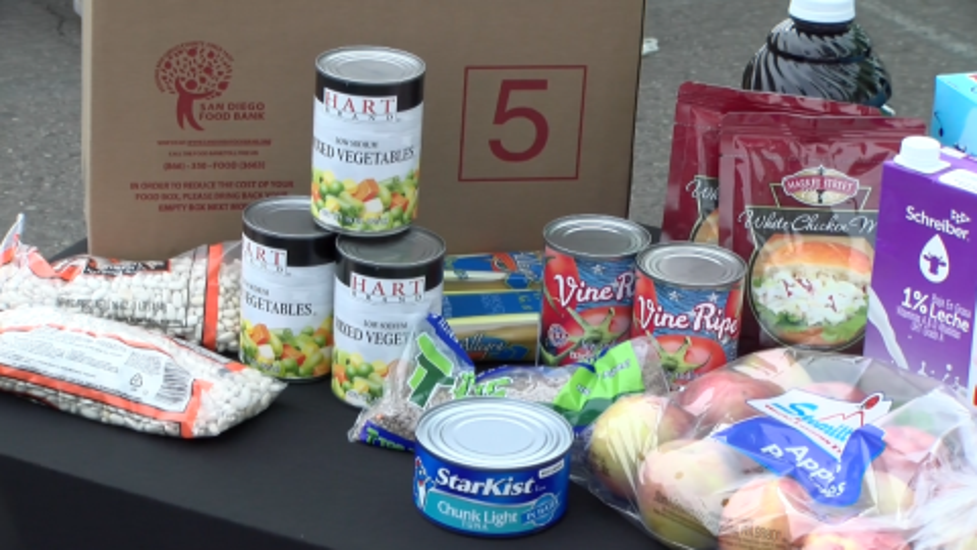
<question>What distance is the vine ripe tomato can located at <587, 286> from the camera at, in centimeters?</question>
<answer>137.1</answer>
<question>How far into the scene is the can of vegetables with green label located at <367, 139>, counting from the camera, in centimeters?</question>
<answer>134.4</answer>
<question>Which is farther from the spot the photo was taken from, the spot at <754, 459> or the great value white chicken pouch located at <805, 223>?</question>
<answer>great value white chicken pouch located at <805, 223></answer>
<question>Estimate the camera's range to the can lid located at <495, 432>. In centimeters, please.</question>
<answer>128.3</answer>
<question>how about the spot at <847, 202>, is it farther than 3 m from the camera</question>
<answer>Nope.</answer>
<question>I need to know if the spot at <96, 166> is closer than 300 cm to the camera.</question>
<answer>Yep.</answer>
